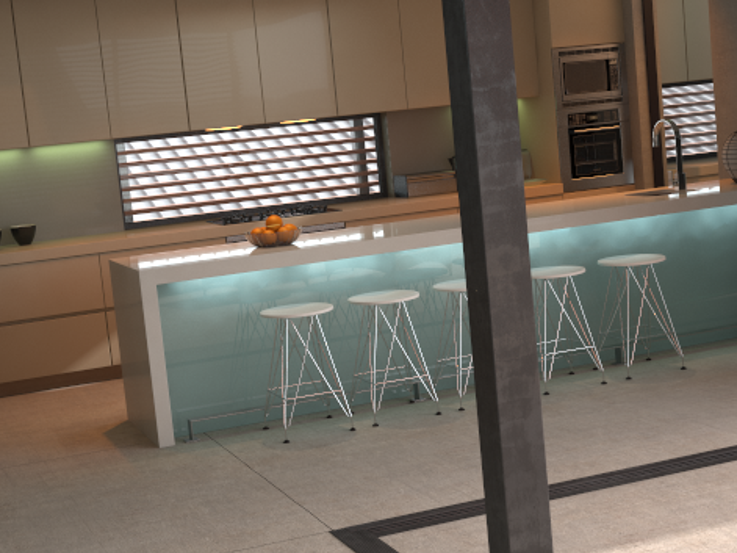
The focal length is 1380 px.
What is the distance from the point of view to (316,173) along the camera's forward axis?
1008 centimetres

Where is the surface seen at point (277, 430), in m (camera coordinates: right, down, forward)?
(-0.47, 0.79, 7.09)

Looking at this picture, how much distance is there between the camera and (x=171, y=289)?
7065mm

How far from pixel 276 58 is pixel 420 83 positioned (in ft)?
3.50

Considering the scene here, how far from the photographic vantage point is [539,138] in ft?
33.4

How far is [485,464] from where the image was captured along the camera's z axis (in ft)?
11.5

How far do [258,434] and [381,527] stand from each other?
1811 millimetres

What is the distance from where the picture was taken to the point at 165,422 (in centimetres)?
694

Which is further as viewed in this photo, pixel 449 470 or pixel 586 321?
pixel 586 321

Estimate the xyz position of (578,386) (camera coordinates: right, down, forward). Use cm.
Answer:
(113, 59, 744)

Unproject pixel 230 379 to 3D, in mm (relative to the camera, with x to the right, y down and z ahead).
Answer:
(-719, 540, 7217)

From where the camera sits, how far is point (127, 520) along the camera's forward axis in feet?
18.8

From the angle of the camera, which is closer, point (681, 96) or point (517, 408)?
point (517, 408)

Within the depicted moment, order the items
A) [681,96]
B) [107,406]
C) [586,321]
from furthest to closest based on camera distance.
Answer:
[681,96] > [107,406] > [586,321]

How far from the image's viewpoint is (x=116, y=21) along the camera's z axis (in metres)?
8.93

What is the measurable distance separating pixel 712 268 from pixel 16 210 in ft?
14.8

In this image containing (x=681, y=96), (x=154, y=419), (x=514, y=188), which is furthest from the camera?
(x=681, y=96)

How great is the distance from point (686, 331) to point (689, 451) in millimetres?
2350

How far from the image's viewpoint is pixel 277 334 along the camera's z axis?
7.29 meters

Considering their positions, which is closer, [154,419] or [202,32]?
[154,419]

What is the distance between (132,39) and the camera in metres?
8.98

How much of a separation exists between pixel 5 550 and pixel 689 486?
2.74 metres

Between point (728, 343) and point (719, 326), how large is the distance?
0.12 m
